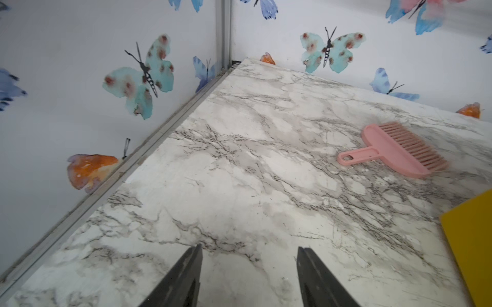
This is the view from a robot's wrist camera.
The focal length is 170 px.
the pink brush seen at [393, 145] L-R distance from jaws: 25 cm to the right
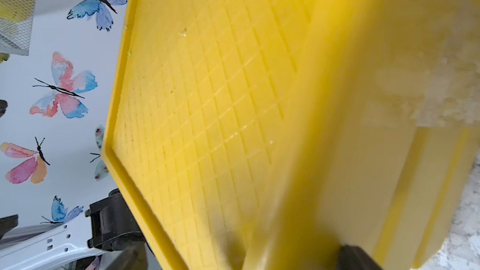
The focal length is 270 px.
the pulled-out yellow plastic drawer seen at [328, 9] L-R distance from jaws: 2 cm to the right
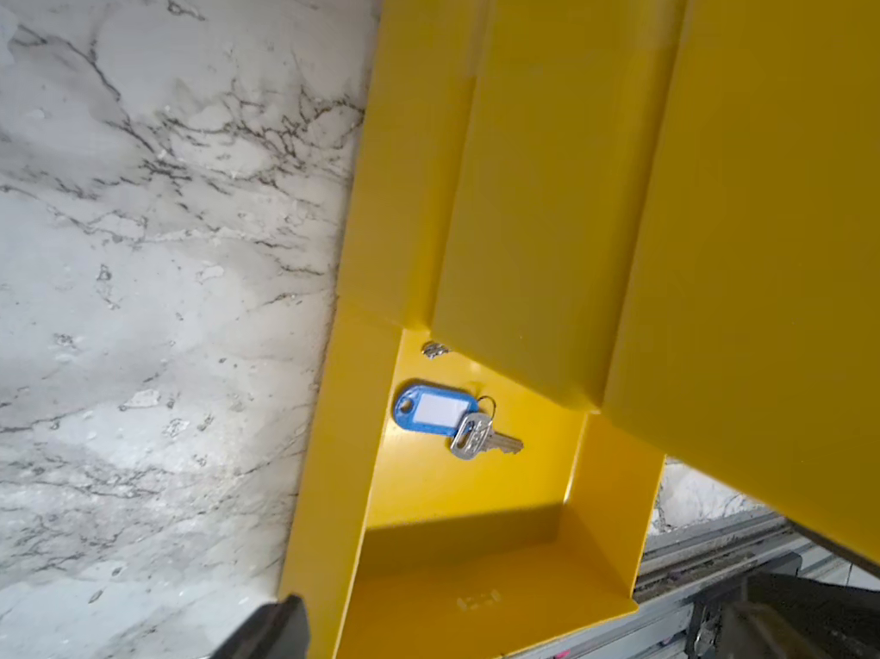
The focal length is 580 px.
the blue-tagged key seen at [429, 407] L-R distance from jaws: 4 cm to the left
